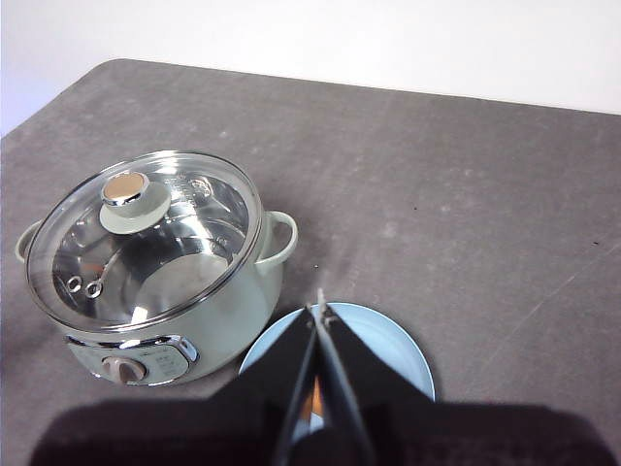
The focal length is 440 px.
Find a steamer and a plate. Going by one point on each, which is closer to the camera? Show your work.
Steamer: pixel (166, 321), depth: about 38.2 cm
Plate: pixel (393, 350), depth: about 47.4 cm
Compare the depths: 38.2 < 47.4
Closer: steamer
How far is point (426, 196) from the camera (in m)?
0.628
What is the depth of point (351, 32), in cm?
77.9
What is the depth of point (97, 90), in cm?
93.0
